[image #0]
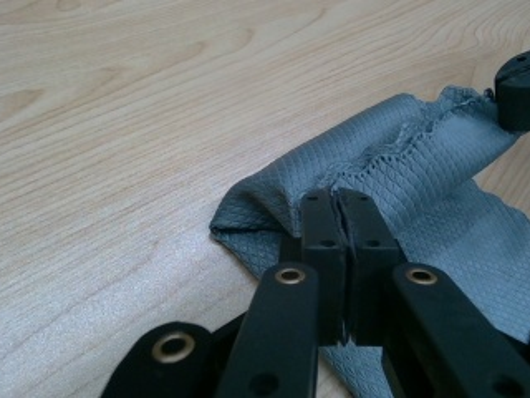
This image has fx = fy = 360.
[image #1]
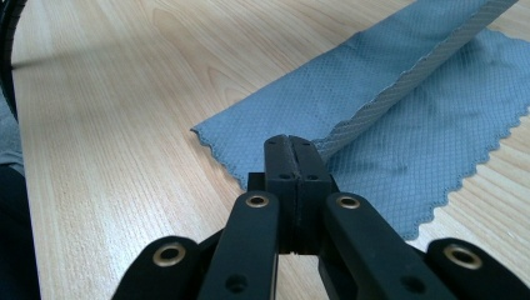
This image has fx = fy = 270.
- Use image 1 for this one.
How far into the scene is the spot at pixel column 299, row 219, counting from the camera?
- 3.2 inches.
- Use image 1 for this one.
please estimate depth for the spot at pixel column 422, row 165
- 6.0 inches.
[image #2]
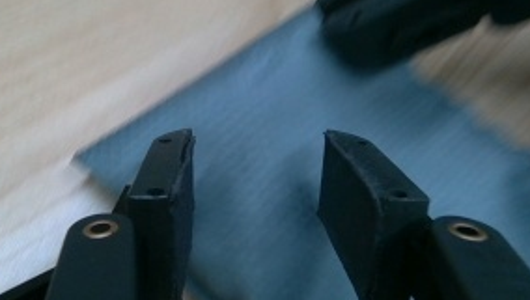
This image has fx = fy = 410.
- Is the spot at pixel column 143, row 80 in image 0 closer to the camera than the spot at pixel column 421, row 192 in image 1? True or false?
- False.
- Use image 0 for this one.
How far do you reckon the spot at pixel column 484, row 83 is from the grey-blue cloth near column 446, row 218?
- 5.6 inches.
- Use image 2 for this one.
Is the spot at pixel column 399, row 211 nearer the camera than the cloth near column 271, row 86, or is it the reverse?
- The spot at pixel column 399, row 211.
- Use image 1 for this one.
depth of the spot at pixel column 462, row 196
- 5.6 inches.
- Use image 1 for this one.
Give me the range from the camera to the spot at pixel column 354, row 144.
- 6.5 inches.
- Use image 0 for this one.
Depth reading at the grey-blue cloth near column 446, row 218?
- 5.6 inches.
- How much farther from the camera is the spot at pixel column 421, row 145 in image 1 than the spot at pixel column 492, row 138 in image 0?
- 1.9 inches.
